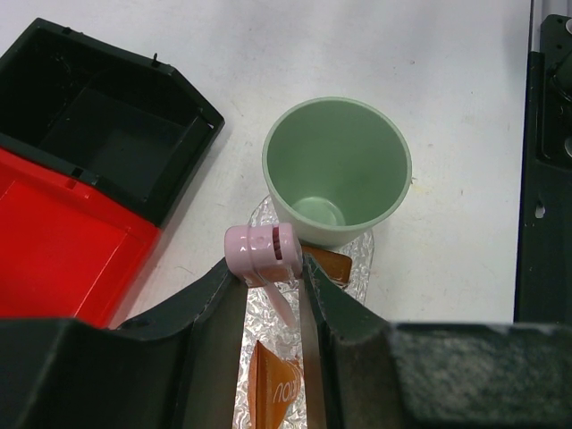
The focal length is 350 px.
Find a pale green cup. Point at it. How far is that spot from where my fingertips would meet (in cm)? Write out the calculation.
Where the fingertips would meet: at (272, 259), depth ≈ 14.9 cm
Pale green cup: at (336, 158), depth ≈ 27.0 cm
Forward = object depth − fingertip depth = 27.0 − 14.9 = 12.1 cm
Right of the fingertips ≈ 4.5 cm
Down from the fingertips ≈ -6.3 cm
Distance = √(forward² + right² + down²) = √(12.1² + 4.5² + (-6.3)²) = 14.4 cm
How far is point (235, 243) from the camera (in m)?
0.106
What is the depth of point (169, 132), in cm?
36.0
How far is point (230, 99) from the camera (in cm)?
37.6
